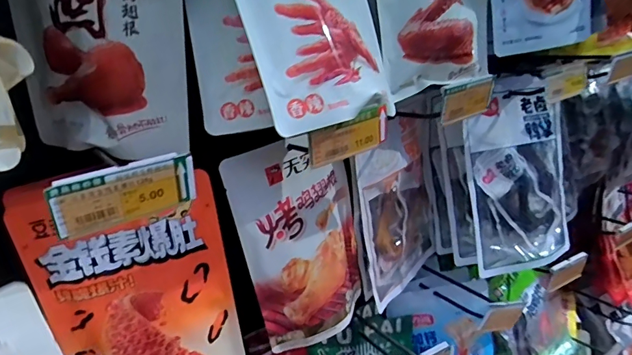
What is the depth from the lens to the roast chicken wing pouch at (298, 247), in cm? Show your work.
Edge pixels: (273, 143), (331, 337)
Physical size parallel to the image plane ≈ 23.8 cm
Size in pixels = sqrt((331 - 273)^2 + (337 - 143)^2) = 202 px
Focal length ≈ 440 px
Distance = focal length * physical size / size in pixels = 440 * 23.8 / 202 = 51.8 cm
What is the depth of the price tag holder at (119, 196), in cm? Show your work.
Edge pixels: (51, 212), (194, 177)
Physical size parallel to the image plane ≈ 10.1 cm
Size in pixels = sqrt((194 - 51)^2 + (212 - 177)^2) = 147 px
Distance = focal length * physical size / size in pixels = 440 * 10.1 / 147 = 30.2 cm
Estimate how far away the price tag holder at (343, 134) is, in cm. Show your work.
Edge pixels: (309, 153), (387, 120)
Physical size parallel to the image plane ≈ 7.6 cm
Size in pixels = sqrt((387 - 309)^2 + (153 - 120)^2) = 85 px
Distance = focal length * physical size / size in pixels = 440 * 7.6 / 85 = 39.3 cm
